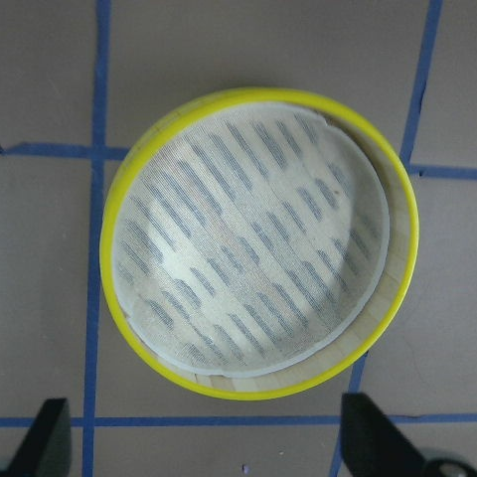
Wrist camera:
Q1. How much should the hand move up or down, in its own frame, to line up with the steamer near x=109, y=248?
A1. You'd move 39 mm up.

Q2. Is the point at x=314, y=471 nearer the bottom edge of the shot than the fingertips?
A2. Yes.

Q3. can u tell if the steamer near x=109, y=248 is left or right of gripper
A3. Left, that's it.

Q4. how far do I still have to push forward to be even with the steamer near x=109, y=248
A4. About 142 mm along the axis.

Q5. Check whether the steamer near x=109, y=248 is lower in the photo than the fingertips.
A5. No.

